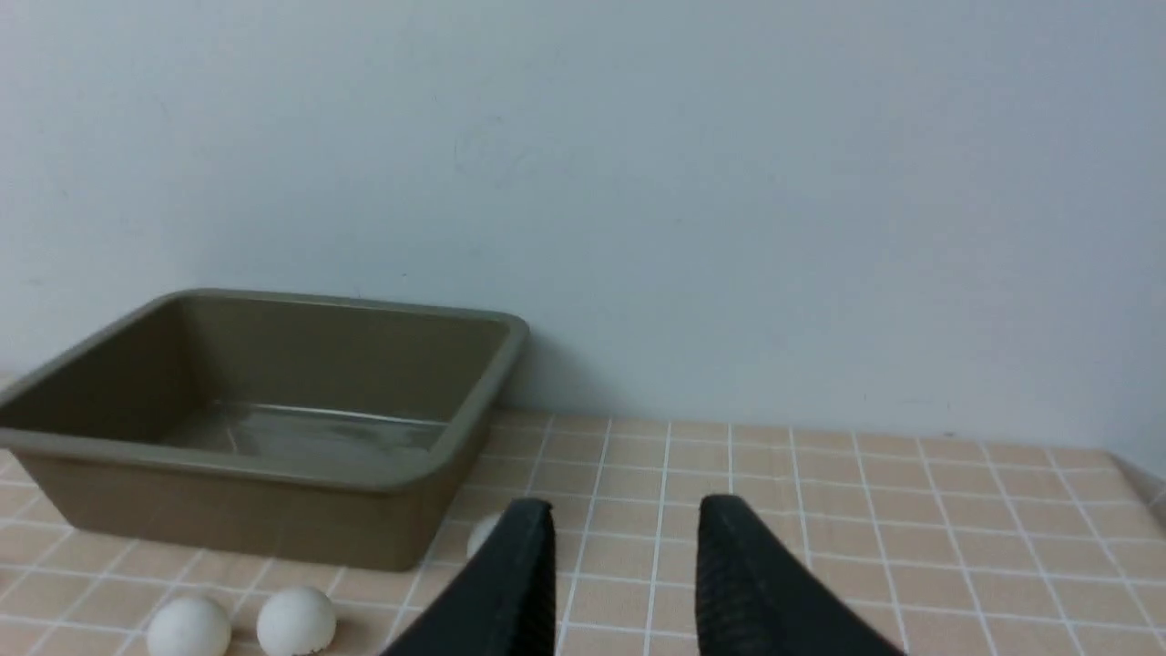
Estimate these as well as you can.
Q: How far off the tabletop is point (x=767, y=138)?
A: About 9.0 in
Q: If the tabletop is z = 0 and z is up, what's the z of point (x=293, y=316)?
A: About 3.2 in
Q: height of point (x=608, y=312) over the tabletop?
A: About 3.6 in
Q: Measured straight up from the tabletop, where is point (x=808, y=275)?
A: About 5.1 in
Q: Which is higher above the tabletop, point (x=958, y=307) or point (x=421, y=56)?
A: Point (x=421, y=56)
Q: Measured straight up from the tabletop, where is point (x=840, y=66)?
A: About 10.9 in
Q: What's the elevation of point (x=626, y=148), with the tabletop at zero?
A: About 8.6 in
